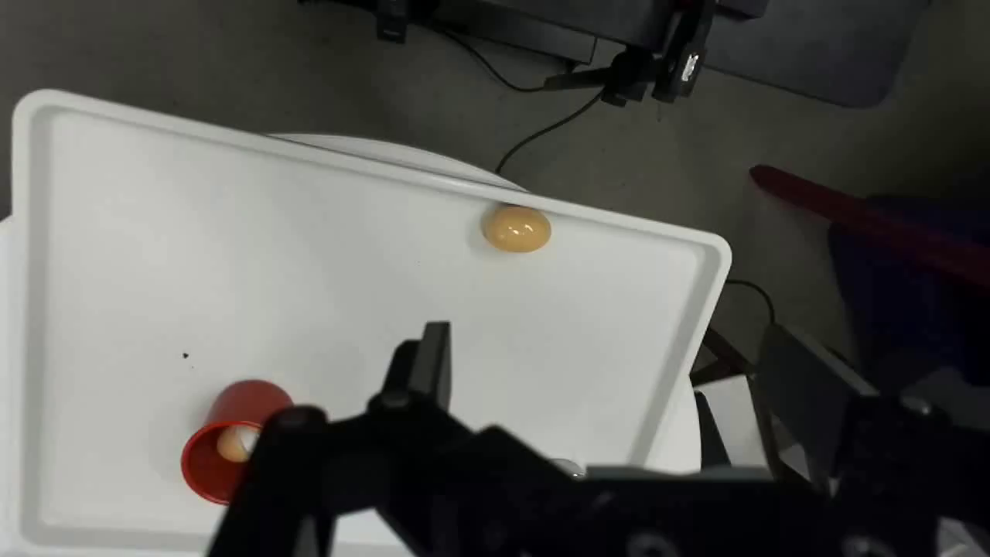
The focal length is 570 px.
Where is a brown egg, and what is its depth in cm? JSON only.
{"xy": [517, 225], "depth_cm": 54.0}
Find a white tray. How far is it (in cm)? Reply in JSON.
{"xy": [263, 254], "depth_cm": 54.7}
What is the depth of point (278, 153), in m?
0.507
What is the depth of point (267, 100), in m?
1.264
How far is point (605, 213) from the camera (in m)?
0.560
